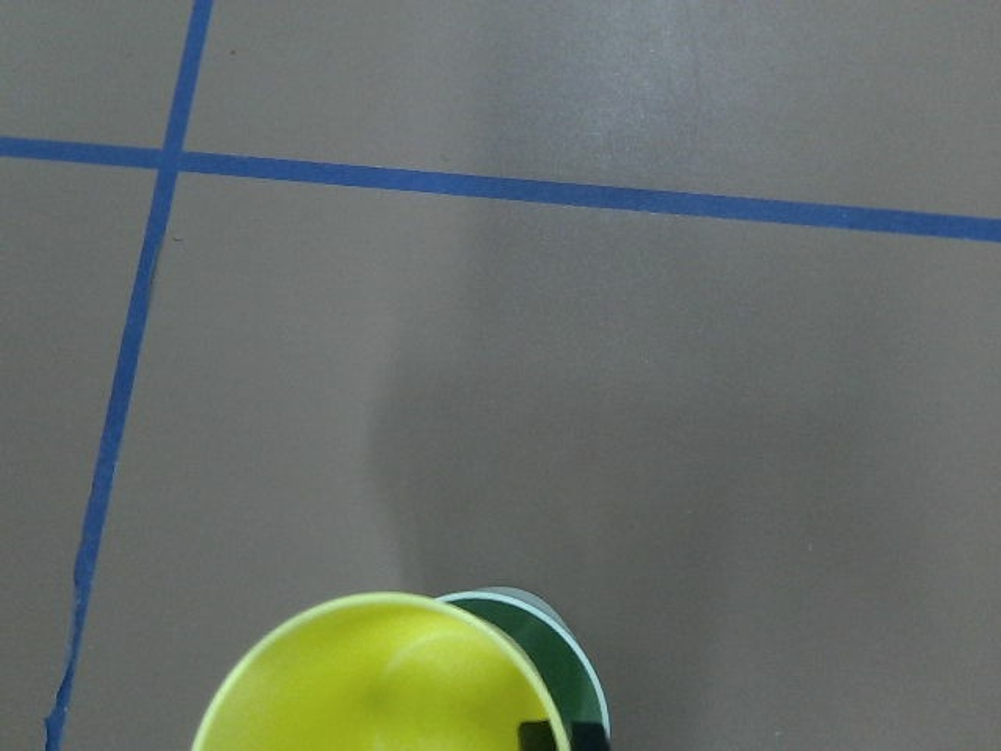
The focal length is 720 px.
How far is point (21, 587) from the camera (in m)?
0.321
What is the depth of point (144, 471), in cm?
32.3
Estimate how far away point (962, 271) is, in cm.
30.5
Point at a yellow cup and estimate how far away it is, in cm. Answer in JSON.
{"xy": [383, 671], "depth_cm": 21.8}
